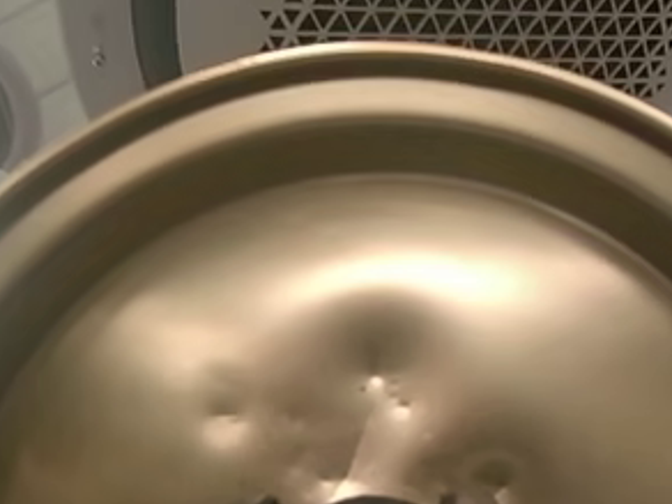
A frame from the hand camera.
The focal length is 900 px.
Check: the point at (316, 1) nearer than 220 cm to camera?

yep

How far away from the viewer does the point at (86, 19) sit?

approximately 99 cm

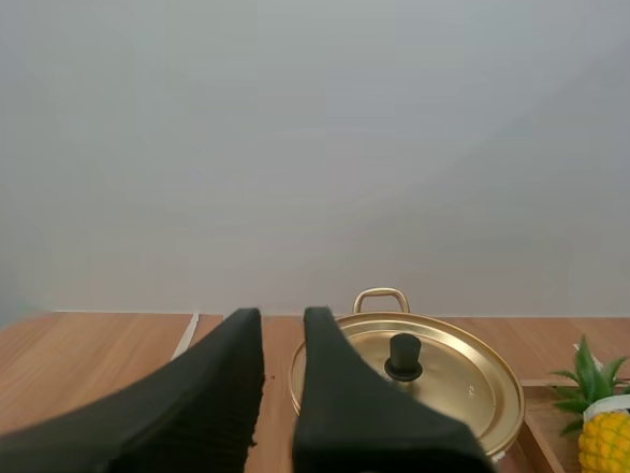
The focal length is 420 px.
Check: the lid at pixel (456, 370) nearer than 59 cm to camera?

yep

How far away from the viewer does the point at (259, 67) sit?

approximately 42 cm

